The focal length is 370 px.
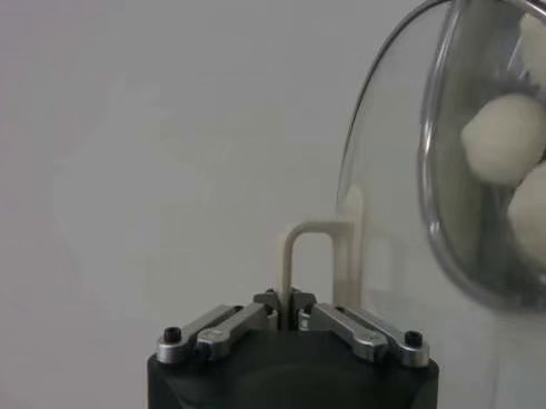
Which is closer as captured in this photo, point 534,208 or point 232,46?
point 534,208

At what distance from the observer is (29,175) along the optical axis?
1.817 ft

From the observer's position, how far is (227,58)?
53.7 cm

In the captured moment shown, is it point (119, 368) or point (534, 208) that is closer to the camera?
point (534, 208)

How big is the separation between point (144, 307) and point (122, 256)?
8.4 cm

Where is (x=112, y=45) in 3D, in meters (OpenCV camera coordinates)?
(-0.239, -0.238, 0.540)

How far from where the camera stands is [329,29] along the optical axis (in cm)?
53.2

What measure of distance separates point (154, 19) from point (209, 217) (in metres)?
0.304

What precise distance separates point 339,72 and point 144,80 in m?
0.289

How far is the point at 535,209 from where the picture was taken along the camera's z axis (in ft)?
0.759

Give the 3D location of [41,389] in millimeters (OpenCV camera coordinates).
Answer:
(-365, 291, 565)

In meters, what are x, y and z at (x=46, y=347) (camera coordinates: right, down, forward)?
(-0.356, 0.223, 0.562)

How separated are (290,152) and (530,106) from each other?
304mm

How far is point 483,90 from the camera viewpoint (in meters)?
0.332

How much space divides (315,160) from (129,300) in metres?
0.352

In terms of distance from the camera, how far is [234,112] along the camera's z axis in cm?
54.0

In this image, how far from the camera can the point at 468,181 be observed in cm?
33.8

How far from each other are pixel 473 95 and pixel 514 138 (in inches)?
2.75

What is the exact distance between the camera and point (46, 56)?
54.7cm

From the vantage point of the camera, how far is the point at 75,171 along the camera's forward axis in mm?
549
